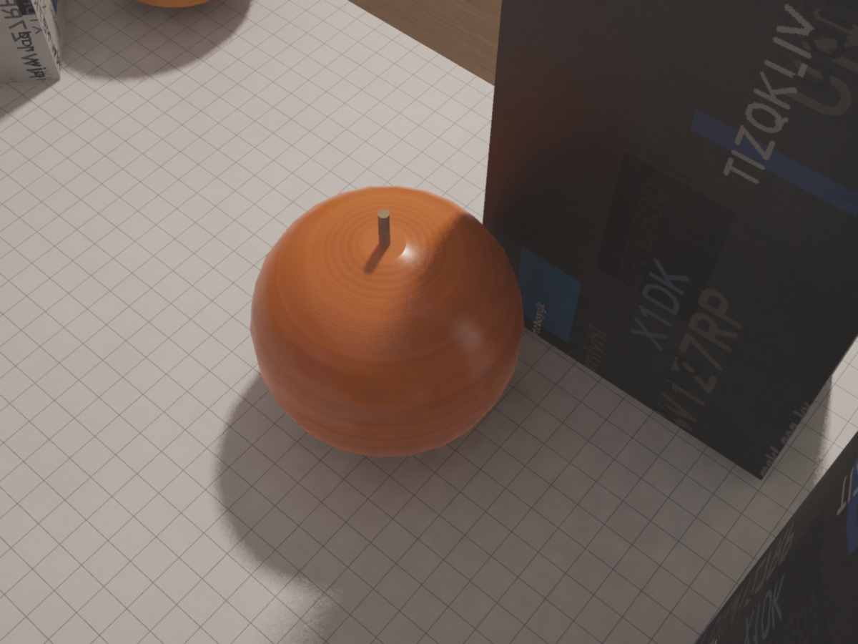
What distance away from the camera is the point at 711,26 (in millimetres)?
175

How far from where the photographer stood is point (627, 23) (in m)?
0.19

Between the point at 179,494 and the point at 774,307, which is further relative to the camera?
the point at 179,494

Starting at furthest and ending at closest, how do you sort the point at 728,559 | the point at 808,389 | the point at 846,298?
the point at 728,559 > the point at 808,389 > the point at 846,298

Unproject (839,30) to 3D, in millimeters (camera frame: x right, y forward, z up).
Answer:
(64, 160, 45)

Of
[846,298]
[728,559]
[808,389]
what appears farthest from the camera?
[728,559]

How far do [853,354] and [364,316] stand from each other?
14.3 cm

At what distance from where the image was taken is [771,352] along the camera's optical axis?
22.1 cm

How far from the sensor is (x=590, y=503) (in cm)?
25.4

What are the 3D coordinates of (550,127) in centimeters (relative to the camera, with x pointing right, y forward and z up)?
(2.6, 21.9, 4.1)

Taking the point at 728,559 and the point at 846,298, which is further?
the point at 728,559

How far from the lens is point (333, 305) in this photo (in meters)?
0.22

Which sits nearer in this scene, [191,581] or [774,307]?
[774,307]

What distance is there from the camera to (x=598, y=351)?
26.5 centimetres

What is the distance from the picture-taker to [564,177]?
227 mm

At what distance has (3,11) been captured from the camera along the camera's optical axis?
30.9cm

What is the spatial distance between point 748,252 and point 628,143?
32 millimetres

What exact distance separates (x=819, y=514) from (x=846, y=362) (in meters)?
0.17

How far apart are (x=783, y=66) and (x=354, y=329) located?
0.10 meters

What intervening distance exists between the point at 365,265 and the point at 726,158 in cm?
7.6

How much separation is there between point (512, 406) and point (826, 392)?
0.08 meters

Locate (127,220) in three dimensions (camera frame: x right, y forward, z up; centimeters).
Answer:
(-8.8, 30.1, 3.0)

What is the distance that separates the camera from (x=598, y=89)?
0.20m
